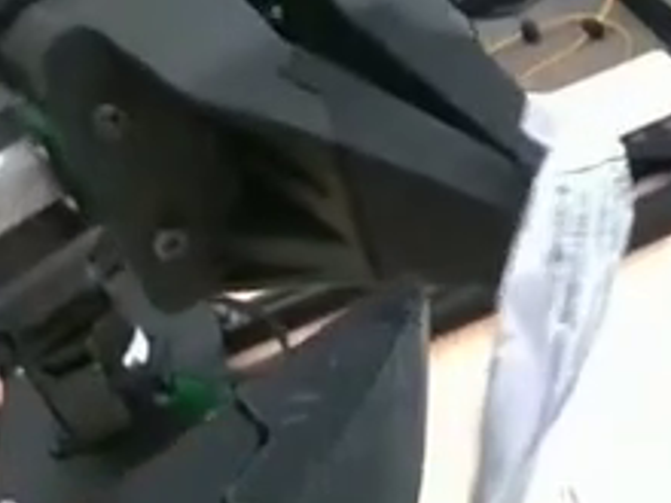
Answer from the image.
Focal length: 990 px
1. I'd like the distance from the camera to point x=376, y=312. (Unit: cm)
9.5 centimeters
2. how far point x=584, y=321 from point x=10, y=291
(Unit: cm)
9.9 centimeters
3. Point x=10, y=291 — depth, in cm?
16.9 centimeters
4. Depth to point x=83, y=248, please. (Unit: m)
0.171 meters
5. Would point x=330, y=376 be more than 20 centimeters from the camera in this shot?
no
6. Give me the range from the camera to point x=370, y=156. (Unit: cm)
12.9 centimeters
